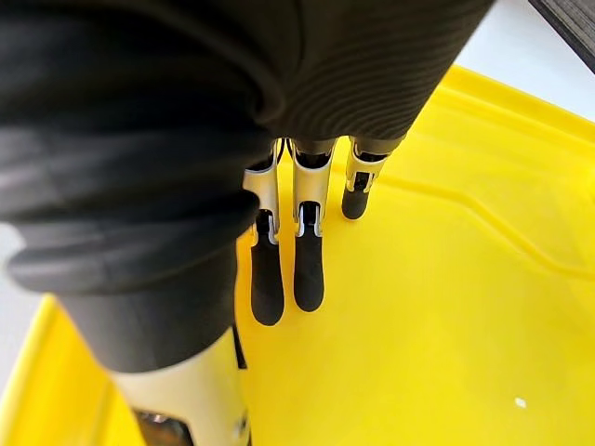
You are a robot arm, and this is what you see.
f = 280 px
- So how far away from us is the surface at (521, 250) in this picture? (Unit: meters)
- 0.204 meters
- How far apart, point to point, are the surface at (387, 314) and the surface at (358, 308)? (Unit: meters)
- 0.019 meters
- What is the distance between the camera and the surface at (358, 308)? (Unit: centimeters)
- 16.2 centimeters
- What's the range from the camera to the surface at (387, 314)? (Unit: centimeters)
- 16.6 centimeters
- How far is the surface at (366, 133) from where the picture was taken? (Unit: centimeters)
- 8.1 centimeters
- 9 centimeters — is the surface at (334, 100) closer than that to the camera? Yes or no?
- Yes
